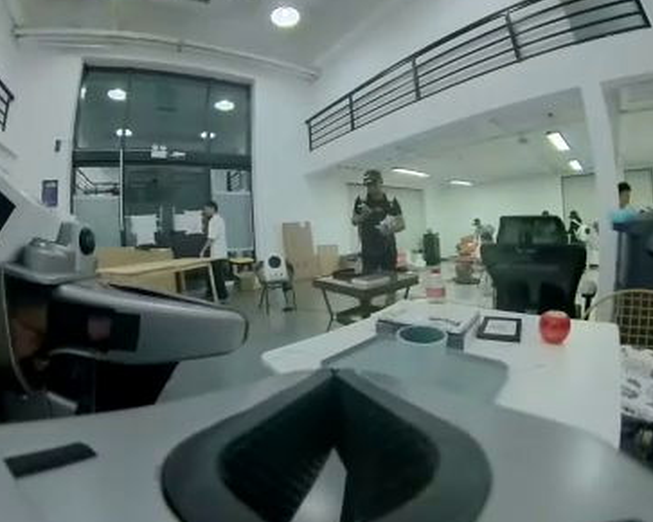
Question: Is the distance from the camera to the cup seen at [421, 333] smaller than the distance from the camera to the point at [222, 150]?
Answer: Yes

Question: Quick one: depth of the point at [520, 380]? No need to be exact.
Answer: About 43cm

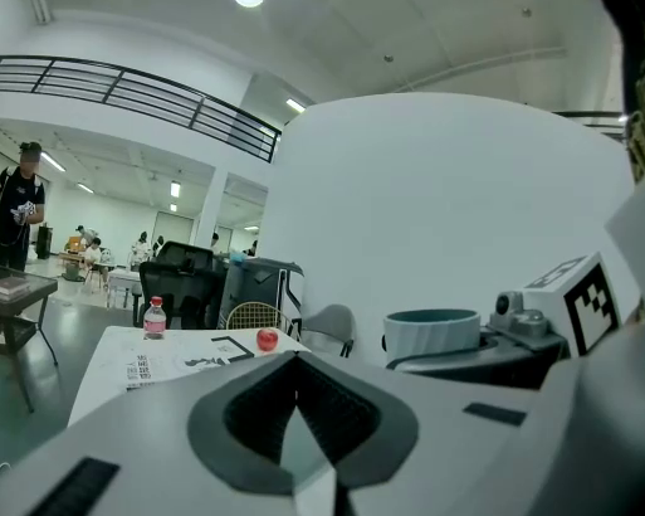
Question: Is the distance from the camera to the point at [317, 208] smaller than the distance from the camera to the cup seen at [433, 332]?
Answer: No

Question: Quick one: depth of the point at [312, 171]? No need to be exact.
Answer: About 230cm

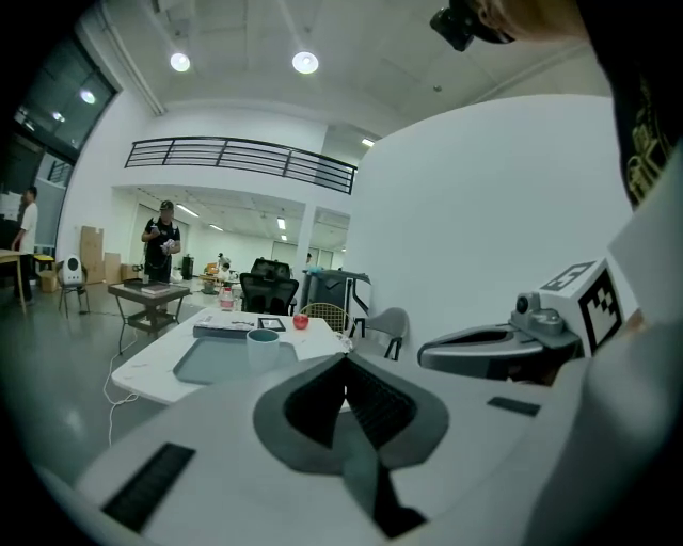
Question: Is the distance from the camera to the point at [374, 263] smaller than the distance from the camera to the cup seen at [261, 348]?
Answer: No

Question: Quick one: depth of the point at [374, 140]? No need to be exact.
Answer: About 372cm

